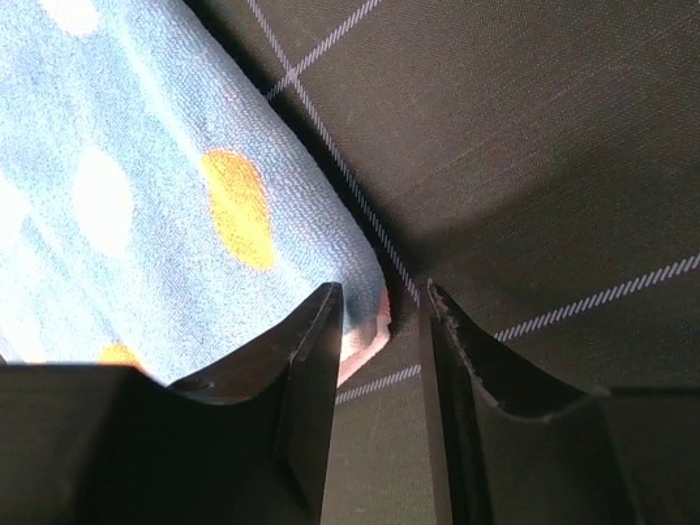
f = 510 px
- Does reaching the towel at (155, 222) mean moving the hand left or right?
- left
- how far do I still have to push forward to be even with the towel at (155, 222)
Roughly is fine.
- 0.06 metres
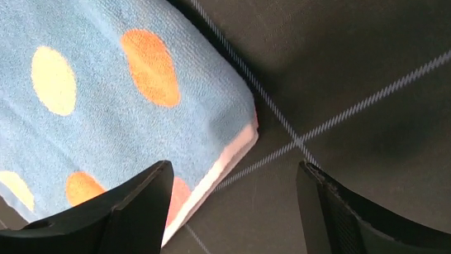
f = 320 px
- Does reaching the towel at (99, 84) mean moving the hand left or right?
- left
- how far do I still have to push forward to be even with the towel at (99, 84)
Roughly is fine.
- 0.07 metres
